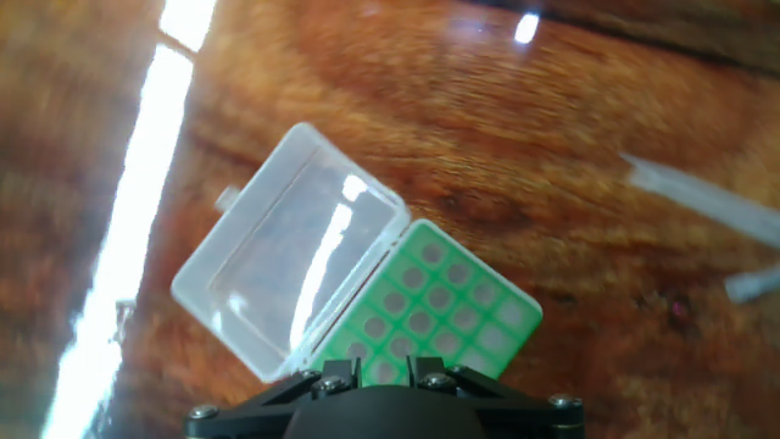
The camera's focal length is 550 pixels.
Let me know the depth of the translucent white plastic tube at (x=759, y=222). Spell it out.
Forty-two centimetres.

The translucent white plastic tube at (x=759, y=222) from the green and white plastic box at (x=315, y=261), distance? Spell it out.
Thirty-four centimetres.

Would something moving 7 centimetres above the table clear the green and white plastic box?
No.

